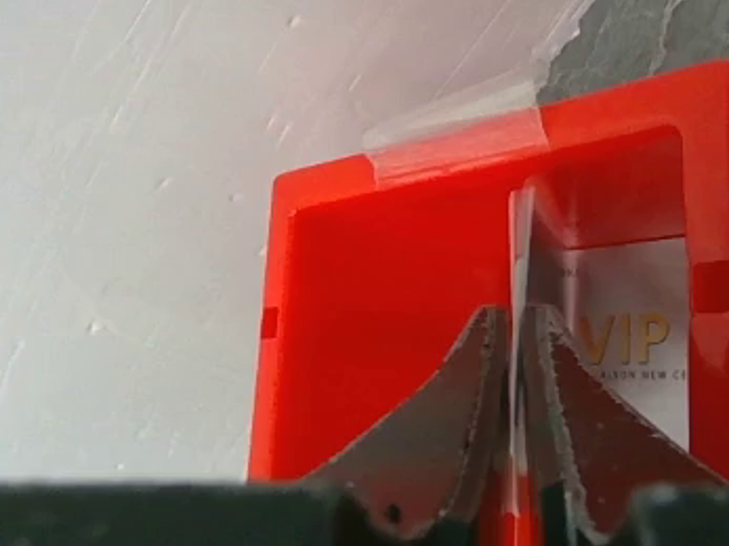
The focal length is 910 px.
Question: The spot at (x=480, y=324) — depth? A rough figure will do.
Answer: The camera sees the spot at (x=480, y=324) at a depth of 0.13 m.

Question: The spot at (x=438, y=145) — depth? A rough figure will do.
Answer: The camera sees the spot at (x=438, y=145) at a depth of 0.17 m.

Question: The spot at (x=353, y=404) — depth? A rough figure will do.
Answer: The camera sees the spot at (x=353, y=404) at a depth of 0.21 m.

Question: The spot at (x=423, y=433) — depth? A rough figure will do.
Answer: The camera sees the spot at (x=423, y=433) at a depth of 0.09 m.

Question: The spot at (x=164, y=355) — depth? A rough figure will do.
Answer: The camera sees the spot at (x=164, y=355) at a depth of 0.30 m.

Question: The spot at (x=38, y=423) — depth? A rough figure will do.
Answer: The camera sees the spot at (x=38, y=423) at a depth of 0.30 m.

